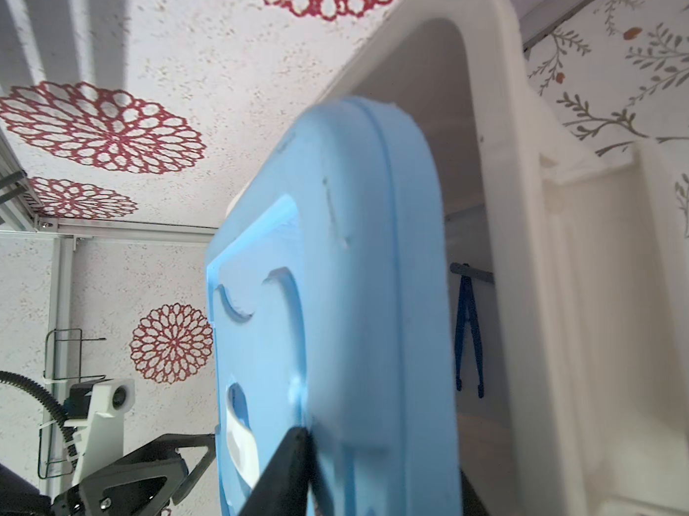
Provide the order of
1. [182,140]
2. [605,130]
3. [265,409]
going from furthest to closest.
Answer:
[182,140] > [605,130] > [265,409]

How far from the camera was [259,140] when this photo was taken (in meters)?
0.472

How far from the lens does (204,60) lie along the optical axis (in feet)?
1.084

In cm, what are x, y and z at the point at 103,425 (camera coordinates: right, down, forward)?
(-23.3, 15.3, 33.8)

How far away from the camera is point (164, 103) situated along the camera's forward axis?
390mm

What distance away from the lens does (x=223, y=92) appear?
375 mm

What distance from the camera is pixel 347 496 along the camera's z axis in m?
0.067

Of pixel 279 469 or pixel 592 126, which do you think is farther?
pixel 592 126

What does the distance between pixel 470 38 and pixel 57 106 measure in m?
0.468

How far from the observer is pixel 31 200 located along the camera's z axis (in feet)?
2.025

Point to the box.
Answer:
(586,227)

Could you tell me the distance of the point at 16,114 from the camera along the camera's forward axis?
392 millimetres

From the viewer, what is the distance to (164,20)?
288 mm

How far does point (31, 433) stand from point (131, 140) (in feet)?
1.897

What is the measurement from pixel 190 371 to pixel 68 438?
50.0 centimetres

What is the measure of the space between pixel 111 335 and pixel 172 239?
0.750 feet

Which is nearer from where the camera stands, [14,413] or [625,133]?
[625,133]

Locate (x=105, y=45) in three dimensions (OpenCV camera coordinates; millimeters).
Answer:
(-212, -178, 309)
